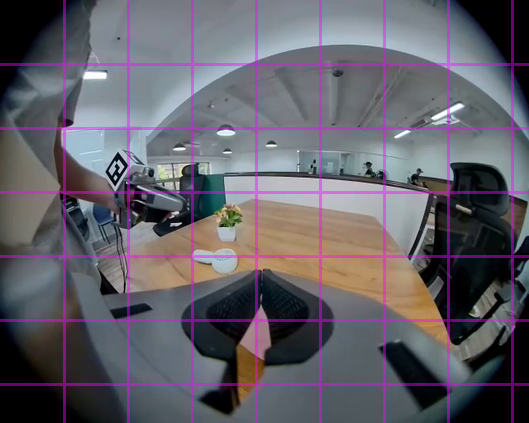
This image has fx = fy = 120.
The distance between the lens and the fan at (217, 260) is 31.4 cm.
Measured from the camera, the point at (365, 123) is 353.0 cm away.
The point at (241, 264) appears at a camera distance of 35.8 cm.
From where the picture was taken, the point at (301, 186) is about 93.2 cm away.
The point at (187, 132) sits 436.8 cm from the camera.
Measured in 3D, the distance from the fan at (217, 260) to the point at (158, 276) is 19.4 cm.
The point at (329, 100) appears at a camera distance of 299.4 cm.
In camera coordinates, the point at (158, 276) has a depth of 27.1 cm.
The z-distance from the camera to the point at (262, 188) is 108.8 cm.
